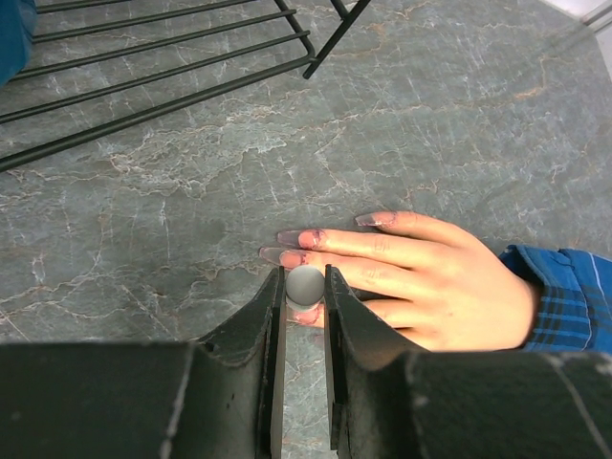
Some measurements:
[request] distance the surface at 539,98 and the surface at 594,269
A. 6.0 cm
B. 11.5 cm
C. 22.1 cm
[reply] C
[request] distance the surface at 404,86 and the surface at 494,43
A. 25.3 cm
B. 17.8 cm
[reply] B
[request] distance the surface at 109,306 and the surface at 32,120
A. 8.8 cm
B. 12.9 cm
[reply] A
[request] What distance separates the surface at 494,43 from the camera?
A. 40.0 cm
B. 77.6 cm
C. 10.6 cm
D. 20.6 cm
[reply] A
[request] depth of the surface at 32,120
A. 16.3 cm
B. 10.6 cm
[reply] A
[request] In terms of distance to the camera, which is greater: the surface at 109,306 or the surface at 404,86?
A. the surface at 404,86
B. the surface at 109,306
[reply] A
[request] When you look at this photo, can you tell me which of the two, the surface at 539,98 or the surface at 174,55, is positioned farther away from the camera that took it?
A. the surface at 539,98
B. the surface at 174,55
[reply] A
